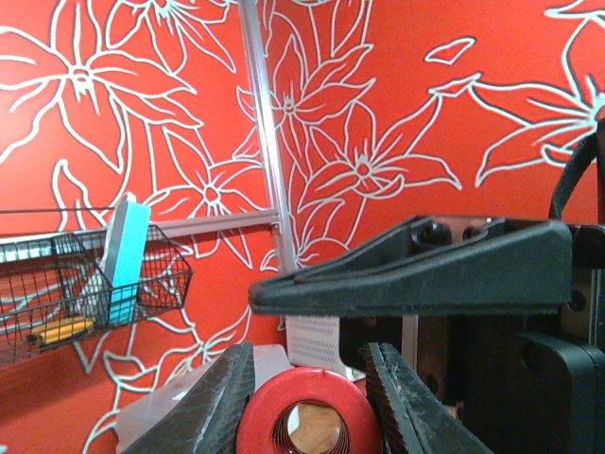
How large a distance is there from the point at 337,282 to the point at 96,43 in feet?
2.335

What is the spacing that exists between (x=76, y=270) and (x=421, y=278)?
1.971 ft

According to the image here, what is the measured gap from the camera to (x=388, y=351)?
0.274ft

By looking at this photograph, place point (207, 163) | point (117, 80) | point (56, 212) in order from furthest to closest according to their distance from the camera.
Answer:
point (207, 163) > point (117, 80) > point (56, 212)

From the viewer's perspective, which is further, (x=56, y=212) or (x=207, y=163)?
(x=207, y=163)

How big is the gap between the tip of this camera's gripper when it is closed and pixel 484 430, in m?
0.068

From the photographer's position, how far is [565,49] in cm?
52.8

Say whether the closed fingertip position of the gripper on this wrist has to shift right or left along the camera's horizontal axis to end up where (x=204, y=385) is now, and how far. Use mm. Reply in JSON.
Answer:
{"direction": "left", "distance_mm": 20}

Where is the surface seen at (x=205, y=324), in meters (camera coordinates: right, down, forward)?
(-0.207, 0.187, 0.737)

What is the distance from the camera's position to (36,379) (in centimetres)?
51.0

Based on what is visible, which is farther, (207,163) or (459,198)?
(207,163)

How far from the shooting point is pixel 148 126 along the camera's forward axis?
0.672m

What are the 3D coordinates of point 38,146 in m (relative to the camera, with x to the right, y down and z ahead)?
(-0.397, -0.125, 0.533)

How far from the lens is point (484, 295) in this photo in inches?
3.37

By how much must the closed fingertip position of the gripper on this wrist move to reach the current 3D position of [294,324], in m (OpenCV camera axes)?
(-0.033, 0.172, 0.720)

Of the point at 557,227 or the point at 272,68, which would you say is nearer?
the point at 557,227

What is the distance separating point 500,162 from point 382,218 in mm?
242

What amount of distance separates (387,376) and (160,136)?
0.715 meters

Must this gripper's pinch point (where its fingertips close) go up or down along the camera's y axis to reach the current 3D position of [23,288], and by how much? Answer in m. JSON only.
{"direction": "down", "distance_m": 0.045}

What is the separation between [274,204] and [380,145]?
30.2 cm

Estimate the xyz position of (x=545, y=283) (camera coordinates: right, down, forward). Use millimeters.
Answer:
(55, 12, 85)

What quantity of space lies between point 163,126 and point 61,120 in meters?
0.172

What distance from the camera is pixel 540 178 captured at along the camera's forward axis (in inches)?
22.34

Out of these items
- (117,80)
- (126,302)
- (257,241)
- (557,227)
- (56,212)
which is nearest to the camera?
(557,227)

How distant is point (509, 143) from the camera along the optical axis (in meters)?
0.589

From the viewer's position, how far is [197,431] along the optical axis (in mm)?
54

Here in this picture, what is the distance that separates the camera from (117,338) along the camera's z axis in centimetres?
60.2
